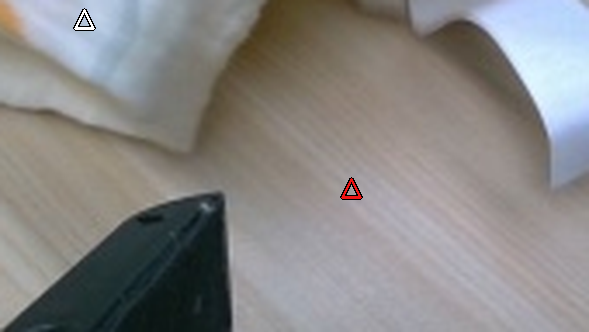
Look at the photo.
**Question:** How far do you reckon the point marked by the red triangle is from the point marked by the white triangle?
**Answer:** ~0.065 m

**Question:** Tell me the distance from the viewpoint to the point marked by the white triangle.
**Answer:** ~0.164 m

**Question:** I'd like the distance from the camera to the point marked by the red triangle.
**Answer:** ~0.170 m

